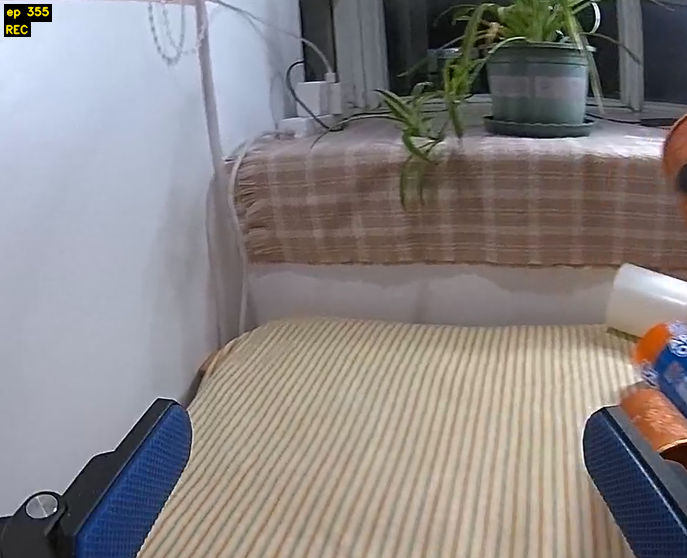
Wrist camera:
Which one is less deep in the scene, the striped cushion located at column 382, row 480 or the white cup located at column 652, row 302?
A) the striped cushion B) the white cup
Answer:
A
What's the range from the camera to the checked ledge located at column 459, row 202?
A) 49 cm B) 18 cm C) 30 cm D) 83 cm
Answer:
A
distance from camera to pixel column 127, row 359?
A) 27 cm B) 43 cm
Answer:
B
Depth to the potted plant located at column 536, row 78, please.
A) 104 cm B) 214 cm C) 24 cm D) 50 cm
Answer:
D
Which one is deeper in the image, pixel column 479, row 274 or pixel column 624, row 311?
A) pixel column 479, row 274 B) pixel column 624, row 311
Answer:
A
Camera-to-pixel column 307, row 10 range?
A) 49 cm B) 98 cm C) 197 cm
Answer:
B
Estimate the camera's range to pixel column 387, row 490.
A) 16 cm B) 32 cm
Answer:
B
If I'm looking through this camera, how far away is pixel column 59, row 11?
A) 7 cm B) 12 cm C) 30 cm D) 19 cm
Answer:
C
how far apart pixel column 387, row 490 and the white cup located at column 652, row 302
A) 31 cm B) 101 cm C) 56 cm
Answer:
A
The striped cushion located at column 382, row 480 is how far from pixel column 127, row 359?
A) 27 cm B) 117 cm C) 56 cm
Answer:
A
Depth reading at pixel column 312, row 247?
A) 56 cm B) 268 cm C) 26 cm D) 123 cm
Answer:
A
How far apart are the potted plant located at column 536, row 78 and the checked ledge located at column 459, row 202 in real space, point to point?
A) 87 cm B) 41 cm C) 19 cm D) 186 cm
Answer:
C
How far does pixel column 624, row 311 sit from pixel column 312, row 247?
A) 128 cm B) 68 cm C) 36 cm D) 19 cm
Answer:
C
